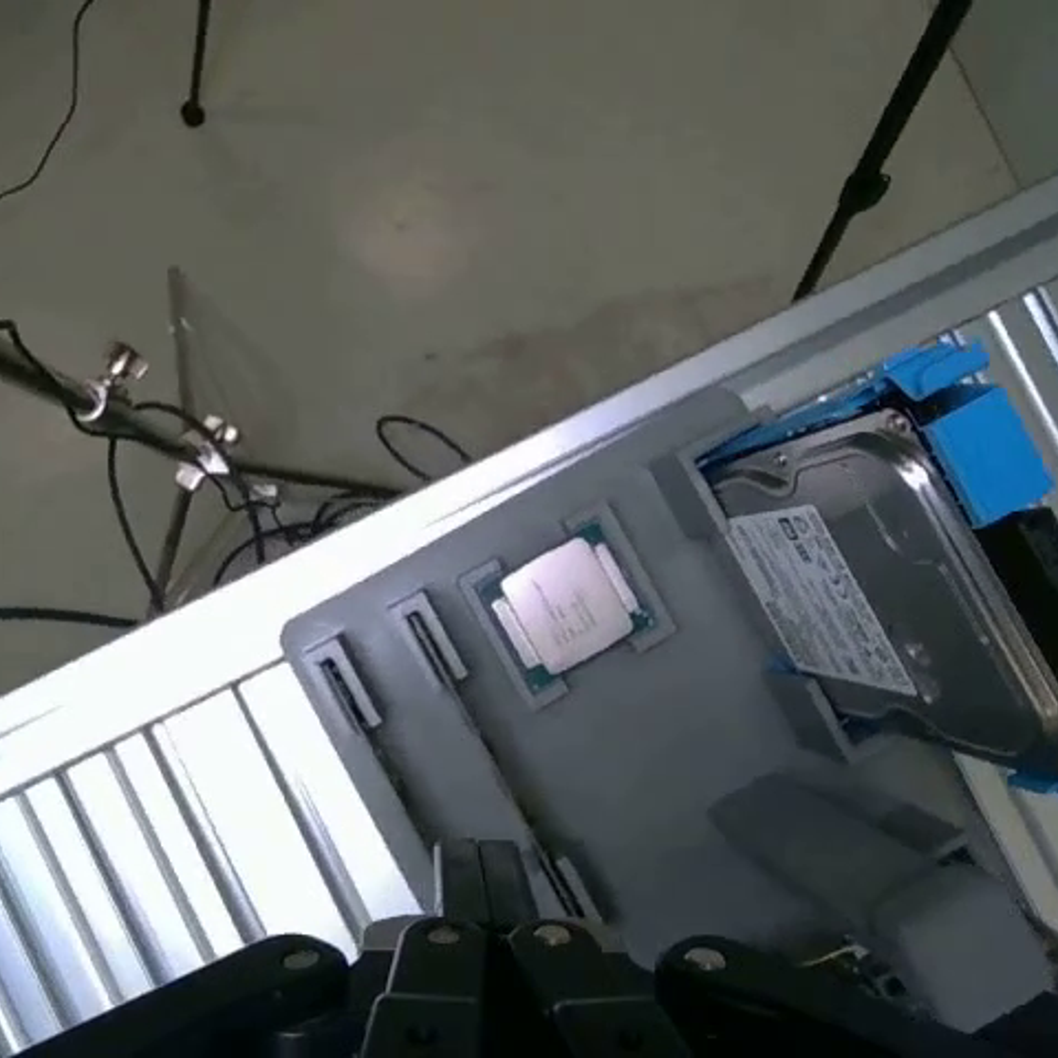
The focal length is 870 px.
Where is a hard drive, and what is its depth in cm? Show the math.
Location: (860, 556)
Endpoints: (796, 439), (969, 752)
Size in pixels = √((969 - 796)² + (752 - 439)²) = 358 px
Physical size ≈ 9.7 cm
Depth = focal length × physical size / size in pixels = 870 × 9.7 / 358 = 23.6 cm
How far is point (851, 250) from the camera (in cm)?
124.0
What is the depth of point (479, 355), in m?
1.23
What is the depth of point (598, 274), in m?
1.24
